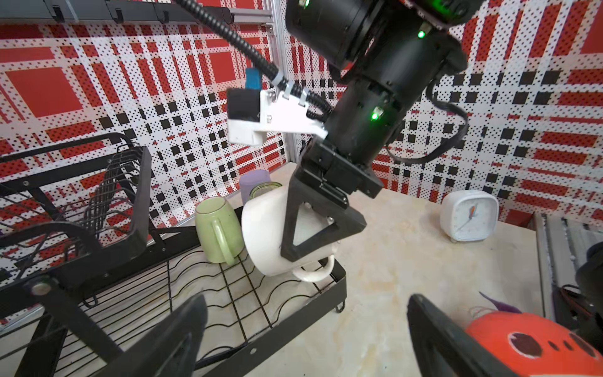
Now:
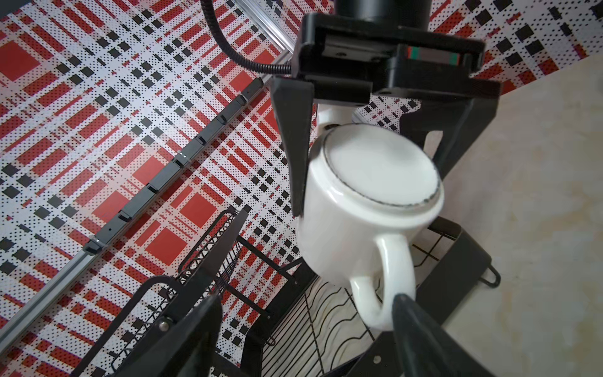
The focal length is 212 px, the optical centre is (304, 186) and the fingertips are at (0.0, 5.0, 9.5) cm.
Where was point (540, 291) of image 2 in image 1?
[360, 322]
